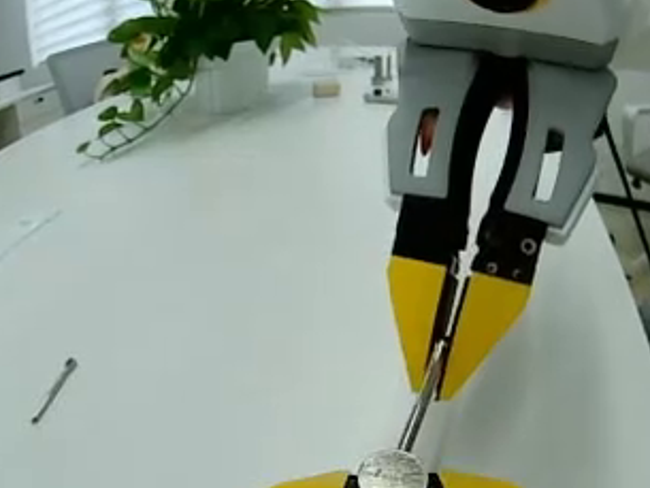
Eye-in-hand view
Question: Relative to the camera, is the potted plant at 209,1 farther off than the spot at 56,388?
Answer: yes

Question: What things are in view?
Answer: A white table, a leafy potted plant, a small metal rod lying on the table, a yellow-tipped gripper holding another metal rod, and chairs in the background.

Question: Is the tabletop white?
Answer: Yes, it's white

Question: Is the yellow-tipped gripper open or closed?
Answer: Closed on a metal rod

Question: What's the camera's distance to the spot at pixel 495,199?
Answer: It's about 0.147 meters away.

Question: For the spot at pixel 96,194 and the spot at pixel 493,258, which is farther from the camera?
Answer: I think the spot at pixel 96,194.

